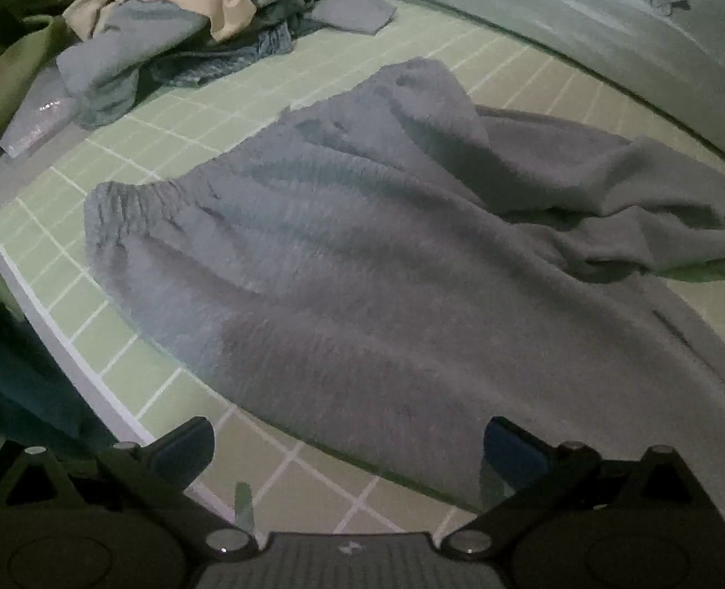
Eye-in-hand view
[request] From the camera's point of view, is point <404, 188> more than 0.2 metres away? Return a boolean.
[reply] True
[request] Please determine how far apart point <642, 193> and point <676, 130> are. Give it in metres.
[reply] 0.268
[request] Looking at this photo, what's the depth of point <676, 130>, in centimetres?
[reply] 38.2
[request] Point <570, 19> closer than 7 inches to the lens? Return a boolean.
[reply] False
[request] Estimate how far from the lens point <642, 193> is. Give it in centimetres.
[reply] 25.4
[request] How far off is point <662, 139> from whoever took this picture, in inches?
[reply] 14.2
